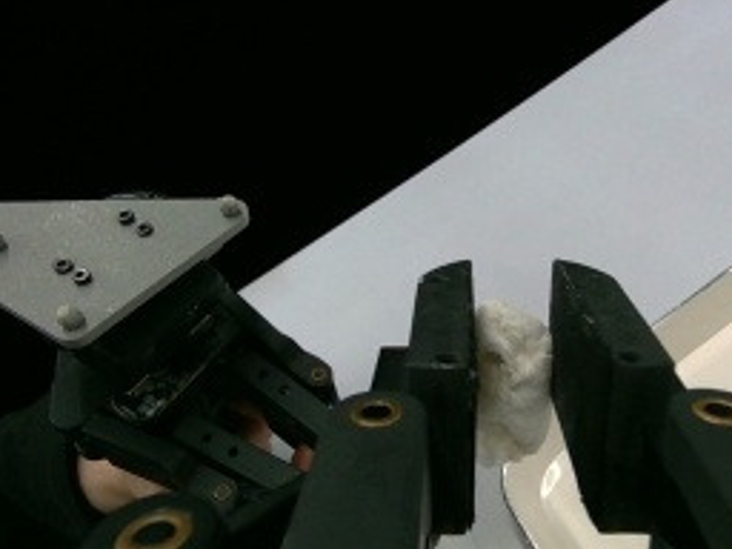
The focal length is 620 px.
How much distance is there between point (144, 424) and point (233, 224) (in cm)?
7.1

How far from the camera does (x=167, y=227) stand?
0.607 ft

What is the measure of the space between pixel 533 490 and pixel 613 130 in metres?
0.283

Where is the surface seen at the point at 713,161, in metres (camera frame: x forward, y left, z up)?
(0.318, -0.191, 0.063)

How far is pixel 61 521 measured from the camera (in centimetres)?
28.1

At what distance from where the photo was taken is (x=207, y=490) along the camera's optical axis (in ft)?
0.657

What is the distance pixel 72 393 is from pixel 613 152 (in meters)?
0.329

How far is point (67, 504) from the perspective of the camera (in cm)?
27.4

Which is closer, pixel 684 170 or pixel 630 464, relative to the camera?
pixel 630 464

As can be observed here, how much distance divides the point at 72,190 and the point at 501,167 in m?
0.935

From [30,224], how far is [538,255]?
251mm

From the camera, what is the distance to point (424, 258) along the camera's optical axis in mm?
421

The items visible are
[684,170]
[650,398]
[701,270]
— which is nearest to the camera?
[650,398]

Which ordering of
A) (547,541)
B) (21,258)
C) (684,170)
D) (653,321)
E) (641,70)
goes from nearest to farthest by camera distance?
(21,258)
(547,541)
(653,321)
(684,170)
(641,70)

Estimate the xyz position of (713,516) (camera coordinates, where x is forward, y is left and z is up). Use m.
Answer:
(0.052, -0.031, -0.022)

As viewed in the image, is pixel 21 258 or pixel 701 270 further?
pixel 701 270

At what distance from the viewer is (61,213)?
7.38 inches

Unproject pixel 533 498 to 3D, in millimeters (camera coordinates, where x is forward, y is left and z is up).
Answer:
(221, -61, -82)

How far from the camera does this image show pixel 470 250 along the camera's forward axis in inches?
15.55

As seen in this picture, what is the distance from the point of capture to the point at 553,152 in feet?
1.424

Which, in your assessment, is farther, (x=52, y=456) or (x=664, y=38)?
(x=664, y=38)

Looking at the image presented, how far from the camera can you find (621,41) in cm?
52.7

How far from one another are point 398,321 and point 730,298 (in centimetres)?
19.6
